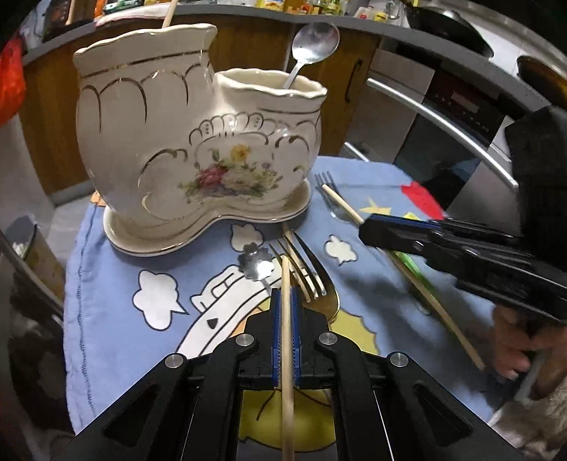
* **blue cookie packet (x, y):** can't see any blue cookie packet
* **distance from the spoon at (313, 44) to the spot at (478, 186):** 44.2 cm
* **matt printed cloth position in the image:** (112, 290)
